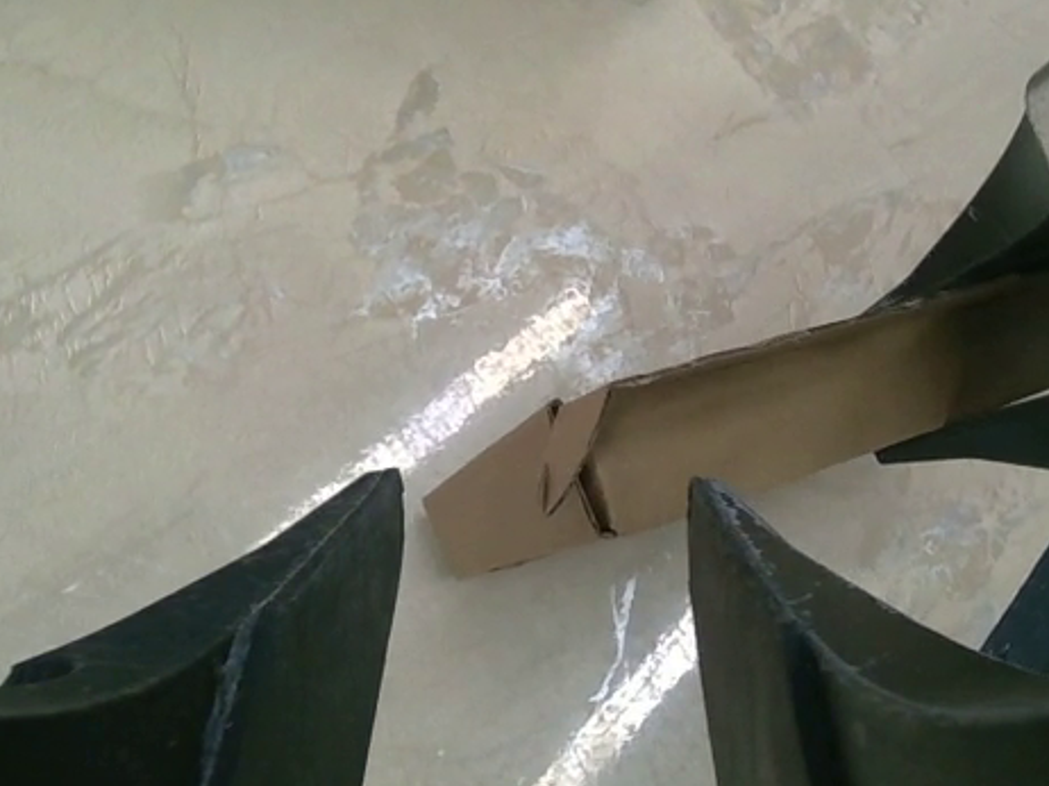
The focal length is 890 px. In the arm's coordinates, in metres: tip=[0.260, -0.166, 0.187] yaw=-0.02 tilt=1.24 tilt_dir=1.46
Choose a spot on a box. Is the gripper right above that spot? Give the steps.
Box: pixel (593, 466)
Where the gripper would land: (434, 606)
Gap right in the picture ≈ 0.020 m
Gap up in the picture ≈ 0.016 m
Picture right, in the arm's axes = (cos(yaw), sin(yaw)) = (cos(-0.02), sin(-0.02)) = (1.000, -0.020)
Picture up, in the arm's axes = (-sin(yaw), cos(yaw)) = (0.020, 1.000)
Move = gap right × picture right + gap up × picture up = 0.020 × (1.000, -0.020) + 0.016 × (0.020, 1.000) = (0.020, 0.016) m
Goal = tip + move = (0.260, -0.166) + (0.020, 0.016) = (0.280, -0.150) m
Distance to move = √(0.020² + 0.016²) = 0.026 m
Lined up (within 0.02 m)? 0.026 ≥ 0.02, so no
